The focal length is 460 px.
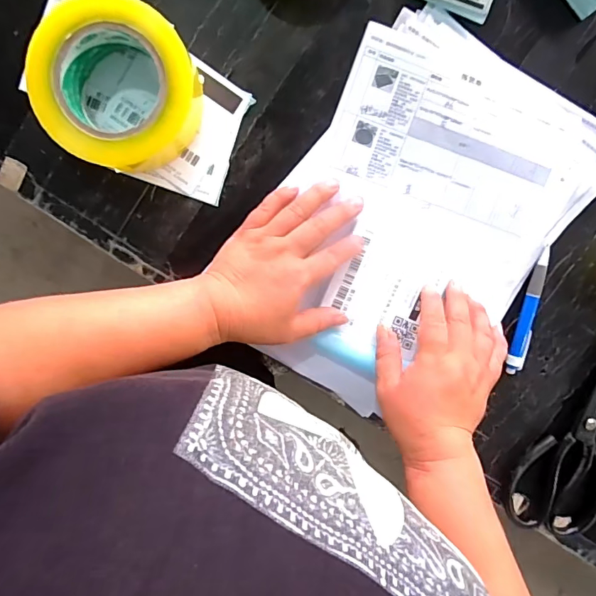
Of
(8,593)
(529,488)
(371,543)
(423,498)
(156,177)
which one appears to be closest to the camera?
(8,593)

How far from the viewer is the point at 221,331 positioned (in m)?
0.368

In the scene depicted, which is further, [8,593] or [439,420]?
[439,420]

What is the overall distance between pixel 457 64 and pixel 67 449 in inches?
16.06

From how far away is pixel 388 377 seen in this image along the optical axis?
1.290 feet

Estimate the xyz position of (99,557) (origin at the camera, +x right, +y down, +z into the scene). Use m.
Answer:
(-0.061, 0.079, 0.143)

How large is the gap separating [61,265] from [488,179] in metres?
1.148

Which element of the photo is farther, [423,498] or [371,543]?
[423,498]

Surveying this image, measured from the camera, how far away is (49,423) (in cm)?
15.5

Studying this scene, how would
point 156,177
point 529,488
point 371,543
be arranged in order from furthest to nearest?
point 529,488
point 156,177
point 371,543

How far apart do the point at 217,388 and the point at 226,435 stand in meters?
0.029

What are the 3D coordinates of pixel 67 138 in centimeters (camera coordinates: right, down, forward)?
(-18.0, -12.4, 36.1)

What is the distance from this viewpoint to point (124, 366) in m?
0.328

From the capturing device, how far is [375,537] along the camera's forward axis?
0.220 m

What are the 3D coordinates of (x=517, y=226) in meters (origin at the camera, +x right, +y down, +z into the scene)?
(0.201, -0.065, 0.412)

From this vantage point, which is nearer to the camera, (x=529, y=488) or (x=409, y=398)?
(x=409, y=398)

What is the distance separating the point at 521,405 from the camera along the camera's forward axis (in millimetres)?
454

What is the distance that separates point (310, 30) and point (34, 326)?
1.062ft

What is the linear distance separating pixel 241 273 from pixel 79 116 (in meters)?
0.182

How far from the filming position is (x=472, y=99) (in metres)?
0.393

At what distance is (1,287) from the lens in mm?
1232

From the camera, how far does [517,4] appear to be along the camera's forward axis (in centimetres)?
39.1

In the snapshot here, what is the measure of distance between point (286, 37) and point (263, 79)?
0.133 feet
